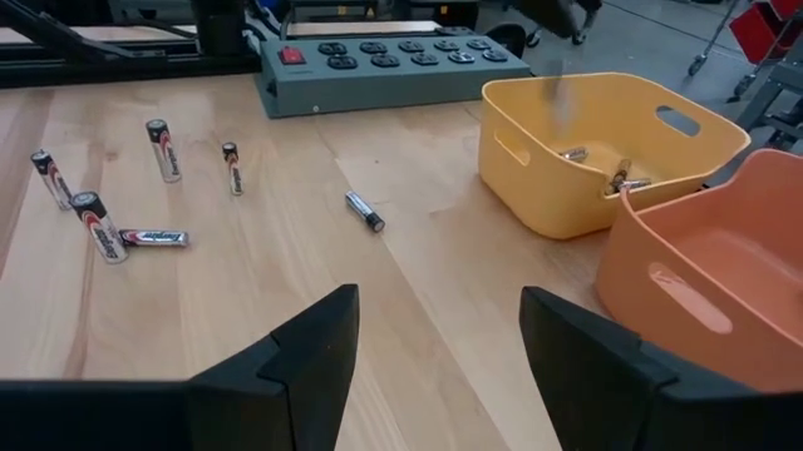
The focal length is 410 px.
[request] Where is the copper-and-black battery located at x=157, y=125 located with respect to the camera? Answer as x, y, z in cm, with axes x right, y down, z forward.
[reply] (-17.9, -7.4, 29.4)
